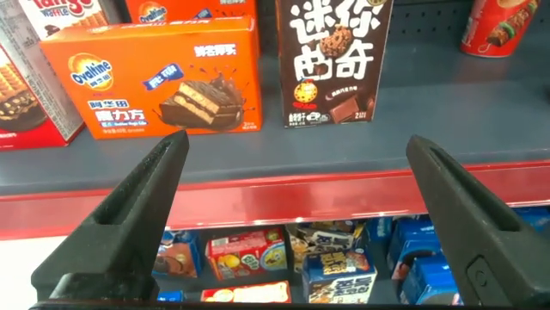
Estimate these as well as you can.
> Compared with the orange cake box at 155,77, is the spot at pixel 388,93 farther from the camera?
yes
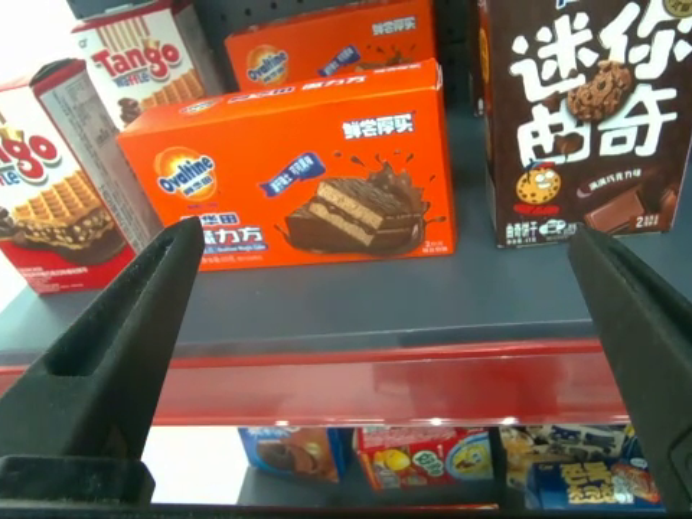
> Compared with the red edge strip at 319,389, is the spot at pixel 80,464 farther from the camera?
no
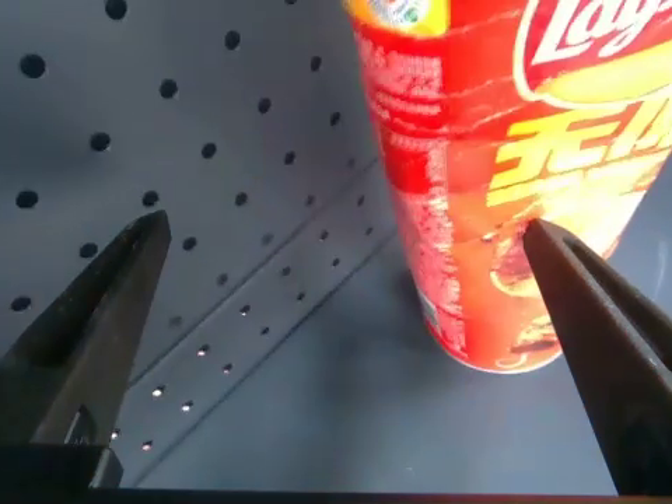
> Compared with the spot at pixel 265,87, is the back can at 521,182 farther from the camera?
no
